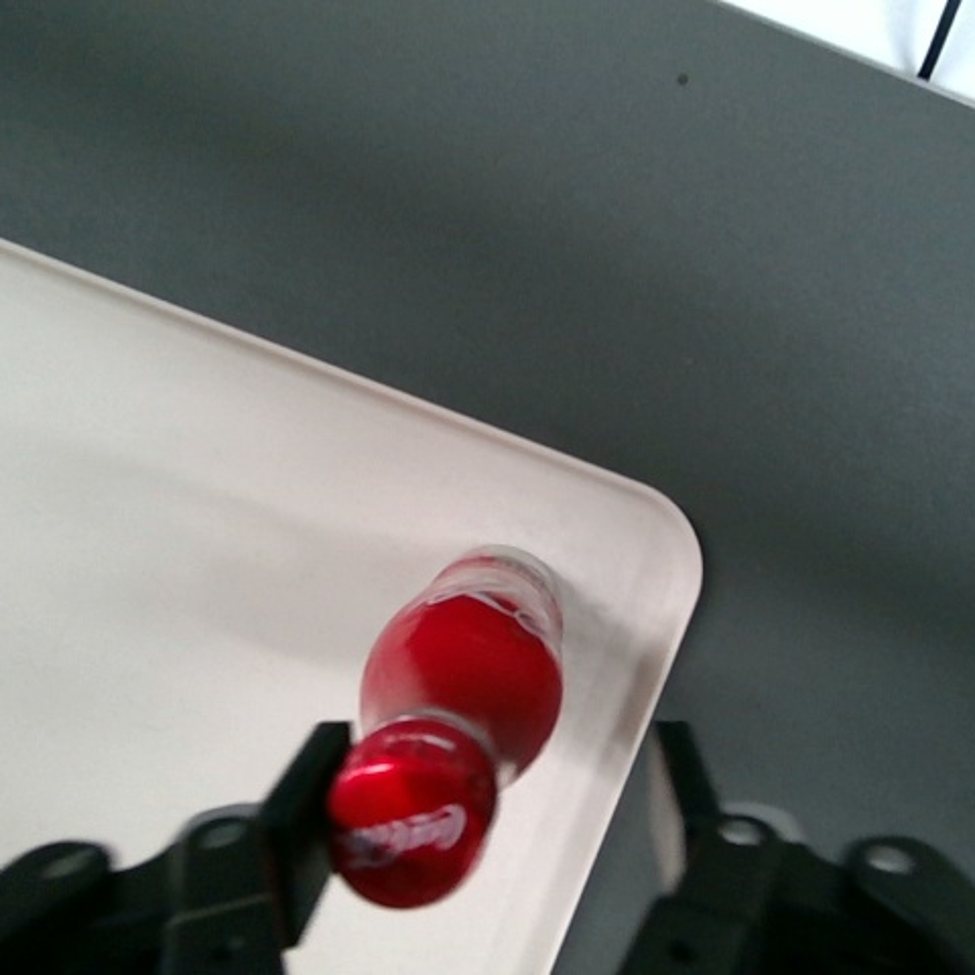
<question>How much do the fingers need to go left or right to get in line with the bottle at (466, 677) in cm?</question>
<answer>0.7 cm to the left to line up with the bottle at (466, 677).</answer>
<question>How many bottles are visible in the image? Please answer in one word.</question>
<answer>One</answer>
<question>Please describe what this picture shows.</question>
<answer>A bottle with a red cap and a red label stands near the rounded corner of a pale tray on a dark grey surface, with the black jaws of a gripper on either side at the bottom of the view.</answer>
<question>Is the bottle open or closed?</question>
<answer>Closed, with its cap on.</answer>
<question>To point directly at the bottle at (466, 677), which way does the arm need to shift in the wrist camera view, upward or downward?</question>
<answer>I'd say up.</answer>
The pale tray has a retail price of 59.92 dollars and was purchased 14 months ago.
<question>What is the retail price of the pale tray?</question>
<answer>The retail price of the pale tray is 59.92 dollars.</answer>
